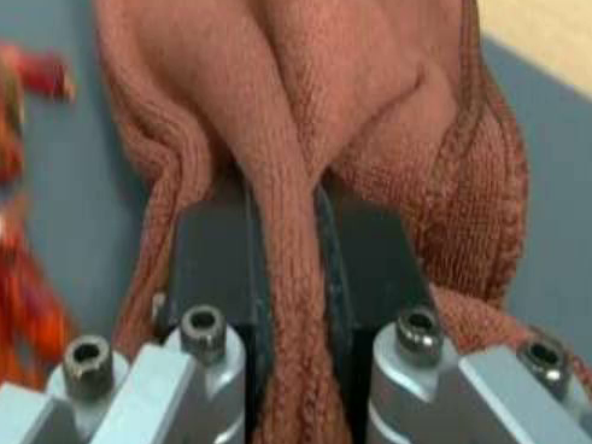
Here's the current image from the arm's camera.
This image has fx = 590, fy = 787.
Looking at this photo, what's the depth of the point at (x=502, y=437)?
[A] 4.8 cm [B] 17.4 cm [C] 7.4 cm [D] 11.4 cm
C
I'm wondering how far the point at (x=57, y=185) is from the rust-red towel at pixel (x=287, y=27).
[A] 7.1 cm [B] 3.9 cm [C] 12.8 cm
A
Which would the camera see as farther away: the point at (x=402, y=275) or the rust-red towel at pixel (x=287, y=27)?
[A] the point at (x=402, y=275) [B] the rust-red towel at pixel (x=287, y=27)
B
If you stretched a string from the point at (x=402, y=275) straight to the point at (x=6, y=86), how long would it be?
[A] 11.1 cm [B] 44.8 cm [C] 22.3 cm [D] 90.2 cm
A
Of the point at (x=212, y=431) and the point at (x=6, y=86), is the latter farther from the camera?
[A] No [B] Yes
B
